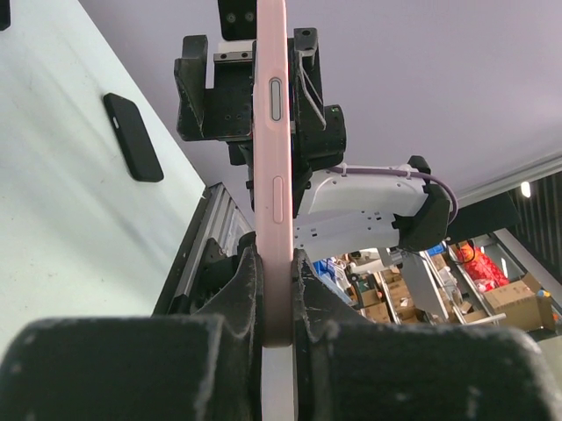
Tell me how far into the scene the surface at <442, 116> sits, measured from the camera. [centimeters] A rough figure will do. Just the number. 79
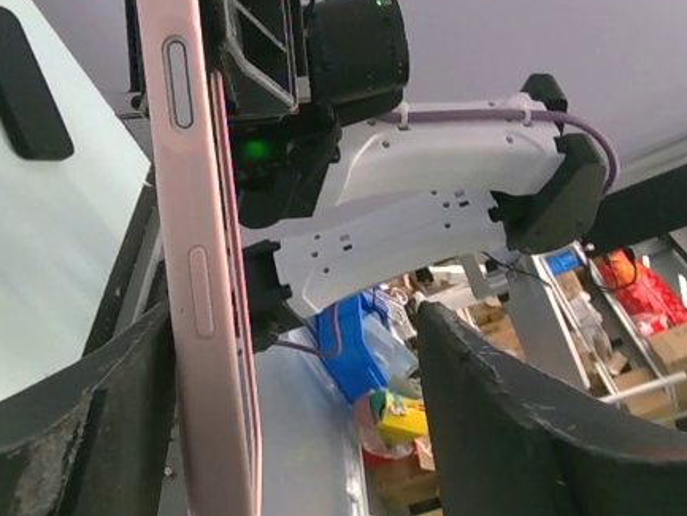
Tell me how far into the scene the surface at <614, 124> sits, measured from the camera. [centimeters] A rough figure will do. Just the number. 88
